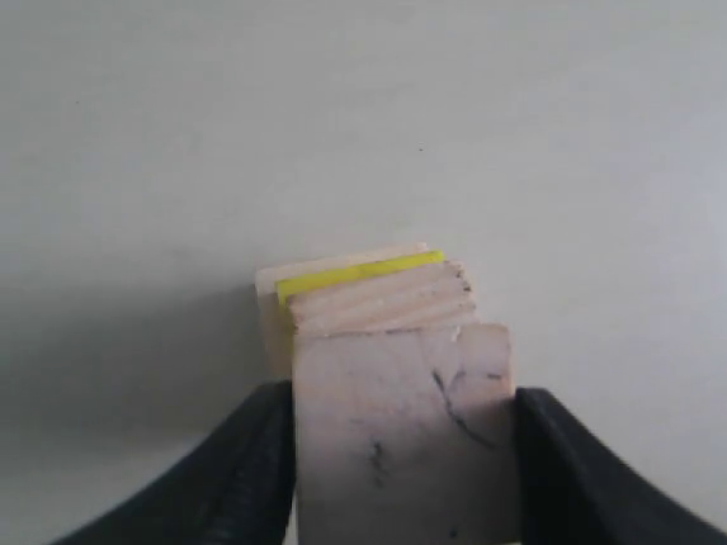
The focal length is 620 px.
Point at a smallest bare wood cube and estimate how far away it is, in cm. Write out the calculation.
Pixel: (407, 465)
Opposite edges: (297, 449), (511, 437)
Span in pixels = √((511 - 297)² + (449 - 437)²) = 214 px
True span ≈ 3.7 cm
Distance from the camera = focal length × true span / span in pixels = 620 × 3.7 / 214 = 10.7 cm
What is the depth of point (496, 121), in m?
0.379
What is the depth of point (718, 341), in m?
0.395
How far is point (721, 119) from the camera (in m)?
0.410
